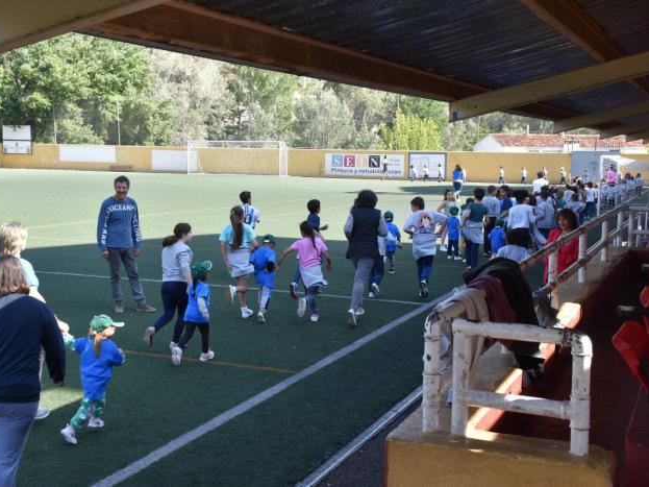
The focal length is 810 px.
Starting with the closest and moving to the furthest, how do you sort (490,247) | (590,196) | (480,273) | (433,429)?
(433,429) < (480,273) < (490,247) < (590,196)

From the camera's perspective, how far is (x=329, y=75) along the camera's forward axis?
741cm

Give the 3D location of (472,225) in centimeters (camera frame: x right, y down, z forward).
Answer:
(283, -34, 1542)

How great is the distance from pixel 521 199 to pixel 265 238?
6.40m

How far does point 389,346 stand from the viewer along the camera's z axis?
9.58 meters

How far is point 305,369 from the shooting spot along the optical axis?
27.8 feet

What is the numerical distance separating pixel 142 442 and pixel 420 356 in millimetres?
3788

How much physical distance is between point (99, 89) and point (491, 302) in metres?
79.1

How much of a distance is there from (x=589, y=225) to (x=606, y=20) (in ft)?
6.66

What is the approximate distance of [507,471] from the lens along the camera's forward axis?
11.3 ft

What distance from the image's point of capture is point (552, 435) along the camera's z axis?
5.37 m

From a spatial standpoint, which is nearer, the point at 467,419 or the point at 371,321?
the point at 467,419

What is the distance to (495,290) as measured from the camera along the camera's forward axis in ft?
14.1

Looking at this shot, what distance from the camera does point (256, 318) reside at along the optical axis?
1100 centimetres

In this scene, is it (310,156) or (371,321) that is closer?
(371,321)

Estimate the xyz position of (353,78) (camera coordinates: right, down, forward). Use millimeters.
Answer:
(282, -1591, 7787)

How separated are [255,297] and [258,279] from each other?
1989mm

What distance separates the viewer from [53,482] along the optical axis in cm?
552

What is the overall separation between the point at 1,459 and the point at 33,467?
3.81ft

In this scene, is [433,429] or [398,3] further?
[398,3]

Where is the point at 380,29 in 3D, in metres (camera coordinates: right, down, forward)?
(0.49, -1.86, 7.01)

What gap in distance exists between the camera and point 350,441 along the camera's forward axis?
20.9 ft

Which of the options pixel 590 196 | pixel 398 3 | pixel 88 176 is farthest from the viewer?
pixel 88 176
